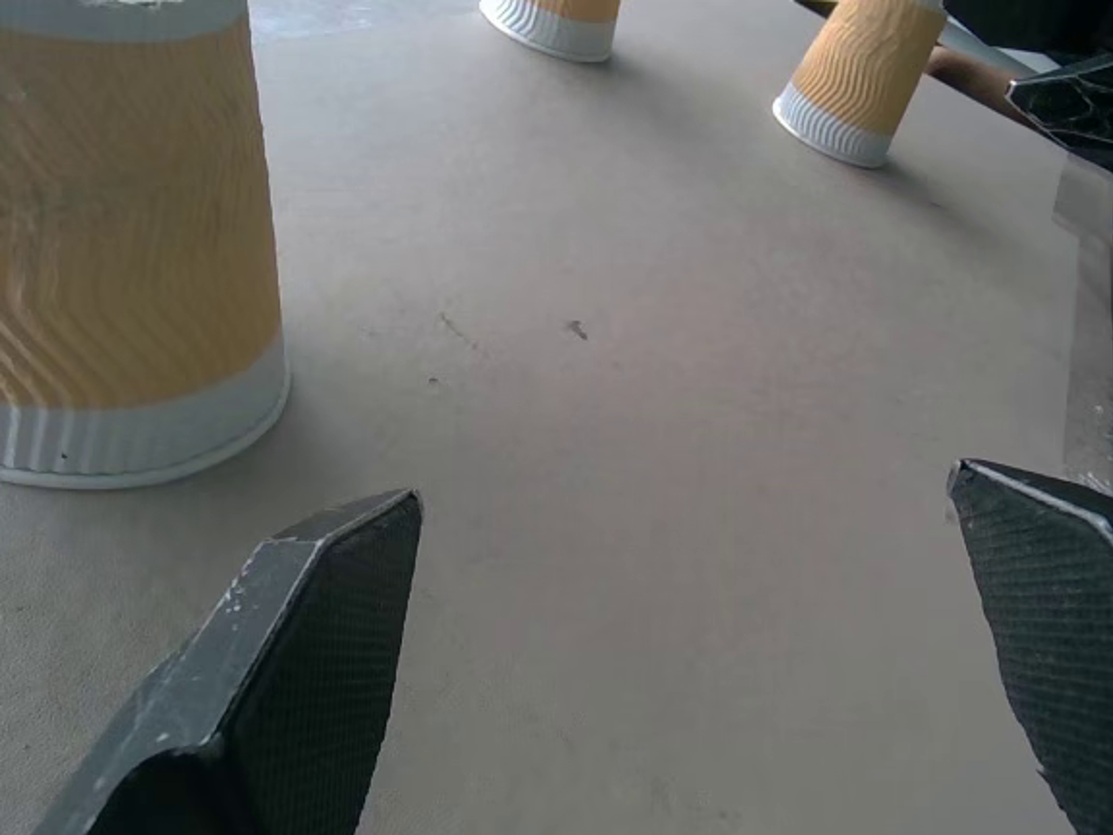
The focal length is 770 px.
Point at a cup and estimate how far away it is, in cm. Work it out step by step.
Location: (843, 105)
Endpoints: (812, 46), (913, 90)
Apparent span = √((913 - 812)² + (90 - 46)²) = 110 px
True span ≈ 5.7 cm
Depth = focal length × true span / apparent span = 770 × 5.7 / 110 = 39.9 cm
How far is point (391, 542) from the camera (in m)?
0.090
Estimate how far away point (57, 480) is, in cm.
13.6
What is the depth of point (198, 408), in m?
0.143
